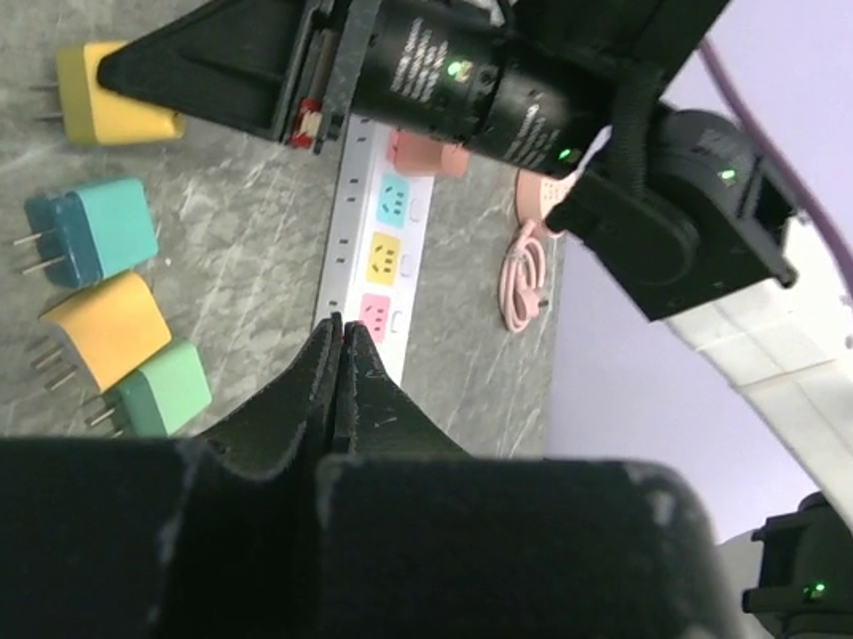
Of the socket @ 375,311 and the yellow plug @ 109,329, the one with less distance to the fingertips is the yellow plug.
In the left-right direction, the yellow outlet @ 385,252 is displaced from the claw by 0.013m to the right.
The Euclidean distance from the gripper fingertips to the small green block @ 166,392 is 0.191m.
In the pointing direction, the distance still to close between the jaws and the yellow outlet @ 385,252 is 0.201m.
